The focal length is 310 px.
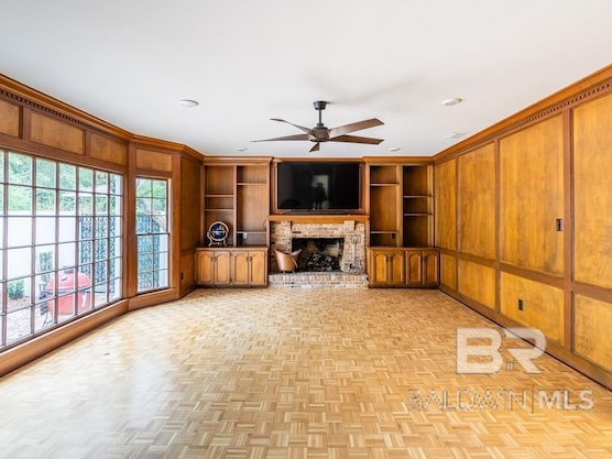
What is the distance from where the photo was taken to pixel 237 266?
252 inches

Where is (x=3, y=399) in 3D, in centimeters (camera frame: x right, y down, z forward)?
(-238, 134, 252)

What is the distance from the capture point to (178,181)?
5.48 m

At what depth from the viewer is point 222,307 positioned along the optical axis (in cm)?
507

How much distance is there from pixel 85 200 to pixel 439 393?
4.52 meters

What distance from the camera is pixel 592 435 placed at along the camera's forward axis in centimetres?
205

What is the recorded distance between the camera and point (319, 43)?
2.20 meters

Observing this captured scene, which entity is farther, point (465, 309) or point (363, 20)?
point (465, 309)

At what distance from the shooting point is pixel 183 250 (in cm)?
577

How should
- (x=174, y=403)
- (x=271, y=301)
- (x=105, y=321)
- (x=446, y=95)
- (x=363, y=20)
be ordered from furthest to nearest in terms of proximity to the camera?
1. (x=271, y=301)
2. (x=105, y=321)
3. (x=446, y=95)
4. (x=174, y=403)
5. (x=363, y=20)

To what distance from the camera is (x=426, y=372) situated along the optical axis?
2.87m

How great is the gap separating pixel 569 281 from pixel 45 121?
559 cm

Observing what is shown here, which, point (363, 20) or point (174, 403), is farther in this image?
point (174, 403)

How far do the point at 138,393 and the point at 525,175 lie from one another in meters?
4.59

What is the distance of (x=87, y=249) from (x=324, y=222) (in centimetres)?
420

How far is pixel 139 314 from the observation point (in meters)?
4.71

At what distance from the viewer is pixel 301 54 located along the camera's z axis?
236 cm

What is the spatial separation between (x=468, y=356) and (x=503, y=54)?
2.77 metres

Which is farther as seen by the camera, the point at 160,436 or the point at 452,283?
the point at 452,283

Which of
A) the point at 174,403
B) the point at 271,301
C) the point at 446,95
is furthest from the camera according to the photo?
the point at 271,301

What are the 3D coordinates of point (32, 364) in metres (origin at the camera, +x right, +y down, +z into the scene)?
(-2.65, 1.32, 3.10)

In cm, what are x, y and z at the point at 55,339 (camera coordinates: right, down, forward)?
(-272, 120, 347)

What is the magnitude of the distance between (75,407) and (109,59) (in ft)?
8.78
